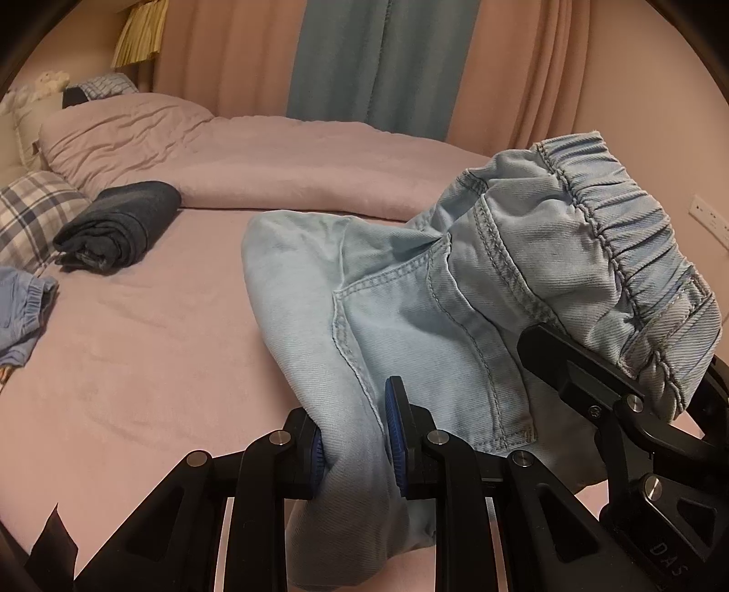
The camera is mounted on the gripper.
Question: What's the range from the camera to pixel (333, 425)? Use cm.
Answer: ~8.7 centimeters.

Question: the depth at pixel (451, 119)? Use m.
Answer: ~0.917 meters.

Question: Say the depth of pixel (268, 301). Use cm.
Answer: ~12.9 centimeters.

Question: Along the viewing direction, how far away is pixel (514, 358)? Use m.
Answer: ~0.120 meters.

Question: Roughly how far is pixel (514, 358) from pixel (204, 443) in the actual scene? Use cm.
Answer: ~21.0 centimeters.

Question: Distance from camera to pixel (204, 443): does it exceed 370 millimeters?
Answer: No.

